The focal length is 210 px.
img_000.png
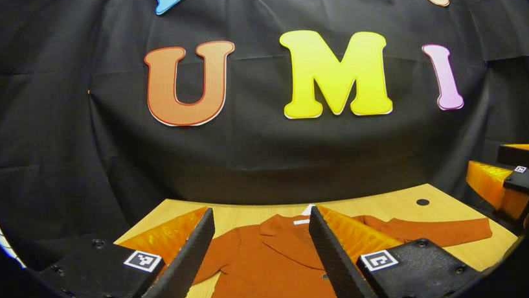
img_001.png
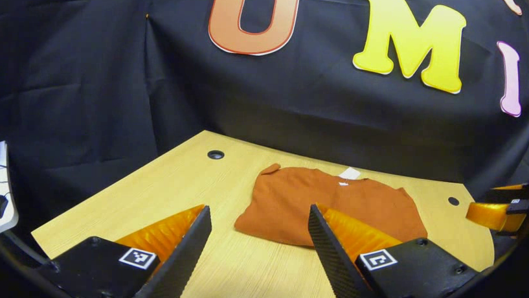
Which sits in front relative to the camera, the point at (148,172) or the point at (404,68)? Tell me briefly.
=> the point at (404,68)
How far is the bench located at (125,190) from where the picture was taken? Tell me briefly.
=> Approximately 16.4in.
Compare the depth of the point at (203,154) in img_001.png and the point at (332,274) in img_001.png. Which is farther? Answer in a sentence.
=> The point at (203,154) in img_001.png is more distant.
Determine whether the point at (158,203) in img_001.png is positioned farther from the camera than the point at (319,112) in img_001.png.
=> no
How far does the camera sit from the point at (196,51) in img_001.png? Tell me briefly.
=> Looks like 22.6in.
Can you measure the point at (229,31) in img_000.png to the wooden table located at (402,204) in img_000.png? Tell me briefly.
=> roughly 34.1in
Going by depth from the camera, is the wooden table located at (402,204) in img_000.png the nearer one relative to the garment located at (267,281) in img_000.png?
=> no
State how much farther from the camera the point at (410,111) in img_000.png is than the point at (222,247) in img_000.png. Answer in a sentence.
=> Depth difference is 3.3in.
